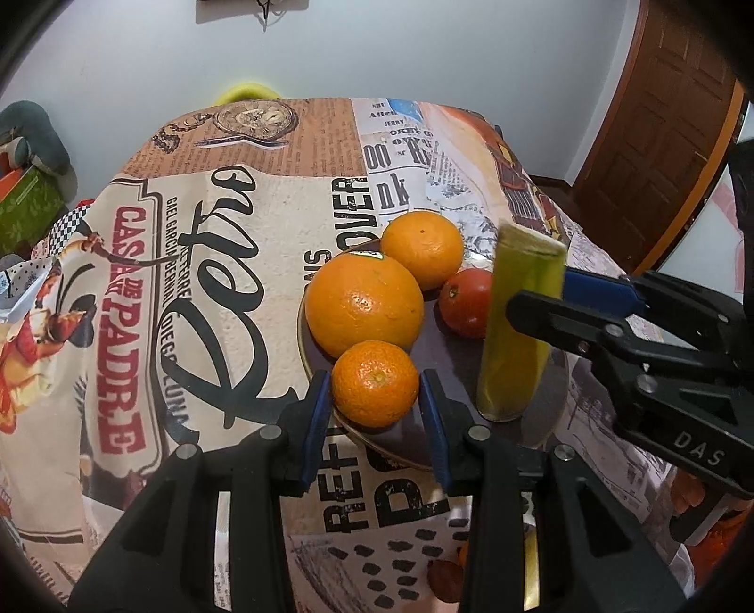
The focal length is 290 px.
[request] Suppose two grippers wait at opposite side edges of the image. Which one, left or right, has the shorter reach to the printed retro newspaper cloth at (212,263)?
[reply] Left
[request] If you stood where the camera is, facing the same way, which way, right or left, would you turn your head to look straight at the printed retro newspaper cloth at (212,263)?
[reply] Left
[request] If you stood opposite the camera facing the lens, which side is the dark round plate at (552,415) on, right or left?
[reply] Left
